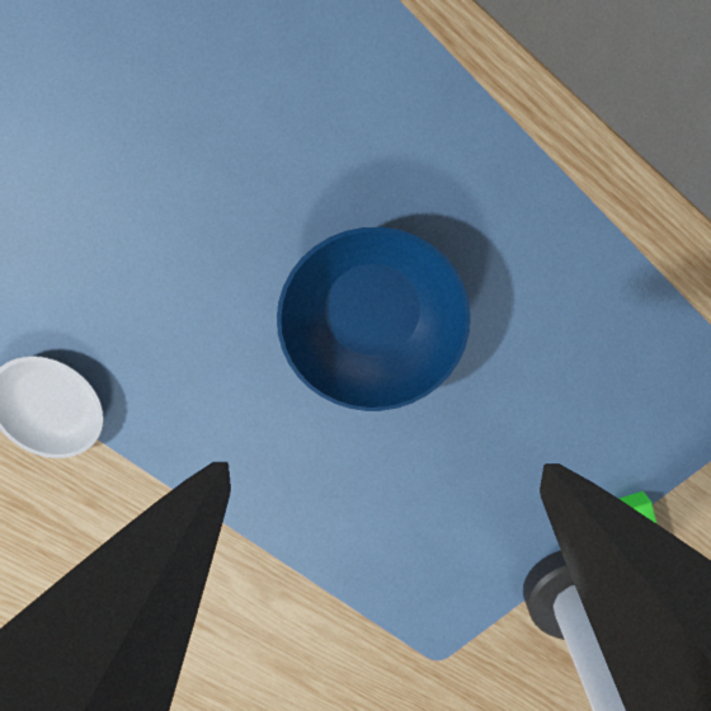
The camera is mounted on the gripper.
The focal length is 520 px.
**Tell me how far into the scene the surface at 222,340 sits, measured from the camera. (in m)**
0.384 m

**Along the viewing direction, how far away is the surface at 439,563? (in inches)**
18.0 in

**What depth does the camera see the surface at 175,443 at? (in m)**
0.417 m

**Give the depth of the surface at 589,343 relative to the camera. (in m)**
0.380 m

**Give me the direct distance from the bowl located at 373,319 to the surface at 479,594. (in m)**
0.278 m

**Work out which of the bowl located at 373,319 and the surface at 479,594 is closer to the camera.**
The bowl located at 373,319

